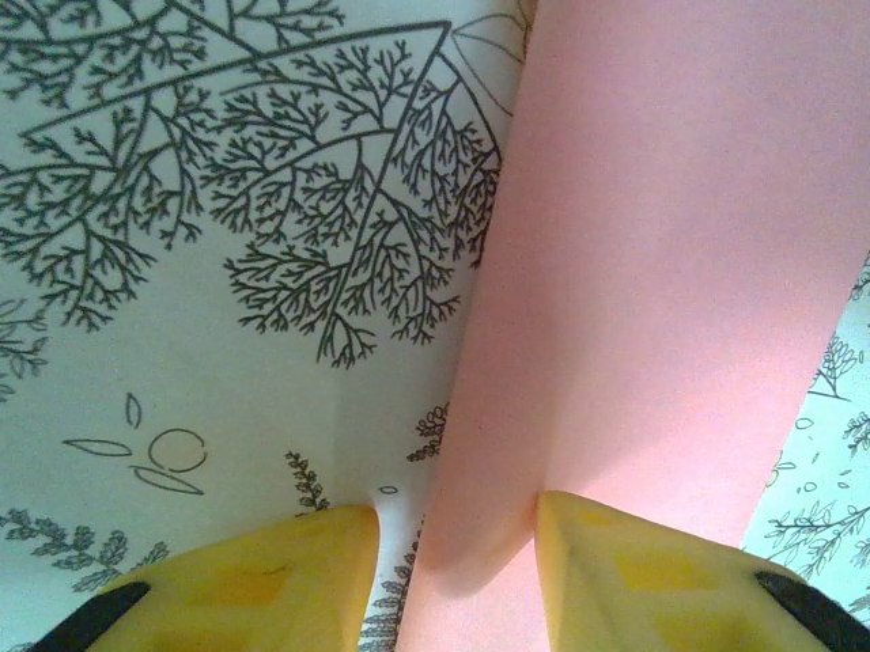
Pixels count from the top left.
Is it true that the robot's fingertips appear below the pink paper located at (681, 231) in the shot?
Yes.
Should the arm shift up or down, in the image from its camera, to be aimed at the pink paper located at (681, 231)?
Up.
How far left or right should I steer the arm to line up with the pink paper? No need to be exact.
38 mm right.
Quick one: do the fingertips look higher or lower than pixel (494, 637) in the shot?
Higher.
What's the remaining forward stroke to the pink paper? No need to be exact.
Roughly 17 mm.
